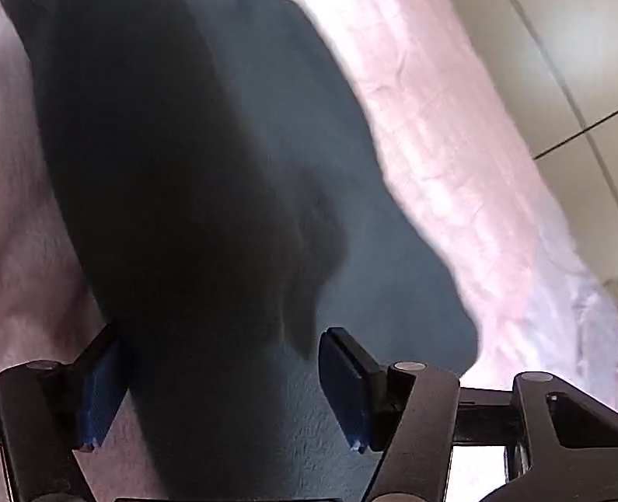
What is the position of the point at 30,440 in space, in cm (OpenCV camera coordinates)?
(-3.6, 2.6, 6.8)

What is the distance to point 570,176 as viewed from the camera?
2260 mm

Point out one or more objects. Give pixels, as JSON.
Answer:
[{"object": "garment", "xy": [168, 130]}]

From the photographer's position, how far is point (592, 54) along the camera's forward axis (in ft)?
6.864

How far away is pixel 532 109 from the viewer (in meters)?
2.245

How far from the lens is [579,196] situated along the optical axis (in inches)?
89.13

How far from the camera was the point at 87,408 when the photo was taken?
0.089 metres

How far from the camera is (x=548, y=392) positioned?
0.086 metres

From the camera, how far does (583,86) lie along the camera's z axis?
2.144 meters

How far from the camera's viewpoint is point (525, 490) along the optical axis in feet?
0.202

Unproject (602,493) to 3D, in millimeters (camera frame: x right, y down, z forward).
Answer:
(36, 30, 59)
